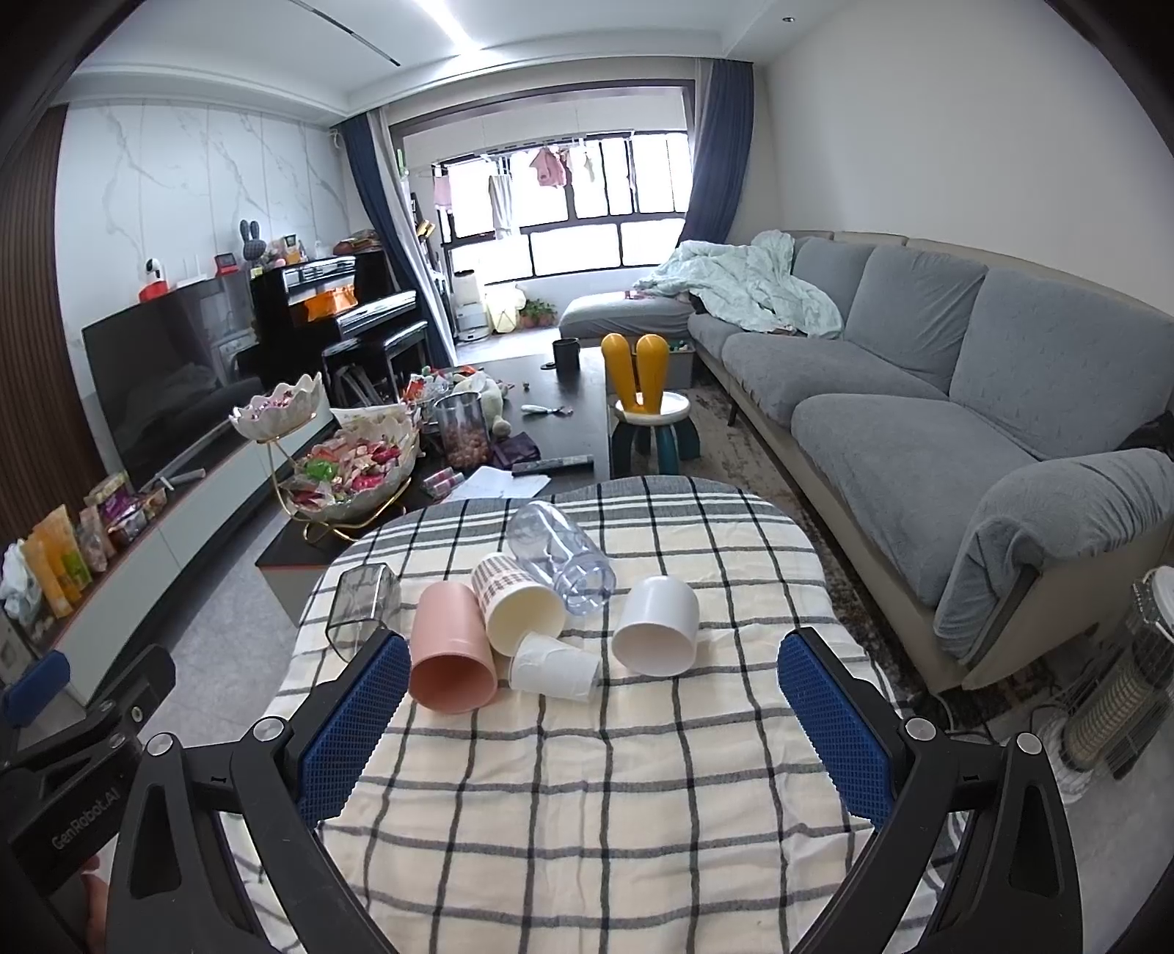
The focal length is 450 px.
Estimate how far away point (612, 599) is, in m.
0.442
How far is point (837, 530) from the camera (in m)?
0.973
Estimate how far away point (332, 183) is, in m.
2.409
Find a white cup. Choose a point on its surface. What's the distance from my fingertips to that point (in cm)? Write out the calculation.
Where the fingertips would meet: pixel (598, 629), depth ≈ 12.9 cm
White cup: pixel (654, 641), depth ≈ 33.4 cm
Forward = object depth − fingertip depth = 33.4 − 12.9 = 20.5 cm
Right of the fingertips ≈ 4.5 cm
Down from the fingertips ≈ 6.8 cm
Total distance = √(forward² + right² + down²) = √(20.5² + 4.5² + 6.8²) = 22.1 cm
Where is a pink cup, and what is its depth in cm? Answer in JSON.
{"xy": [454, 674], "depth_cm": 35.7}
